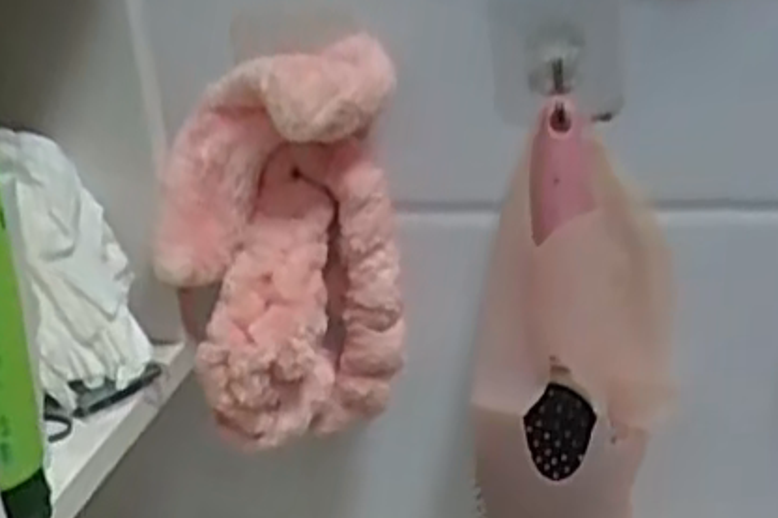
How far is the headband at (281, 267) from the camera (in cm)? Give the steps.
Opposite edges: (268, 55), (284, 443)
Real span ≈ 16.8 cm
Apparent span = sqrt((284 - 268)^2 + (443 - 55)^2) = 388 px
Focal length ≈ 1120 px
Distance = focal length * real span / apparent span = 1120 * 16.8 / 388 = 48.5 cm
